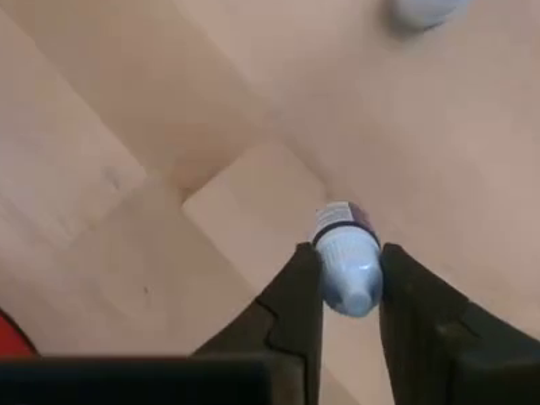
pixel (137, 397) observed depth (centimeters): 3.6
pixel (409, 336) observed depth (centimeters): 8.1
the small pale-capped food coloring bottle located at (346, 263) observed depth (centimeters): 9.3
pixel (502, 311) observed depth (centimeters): 16.2
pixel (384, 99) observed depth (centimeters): 14.8
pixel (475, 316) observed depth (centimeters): 6.8
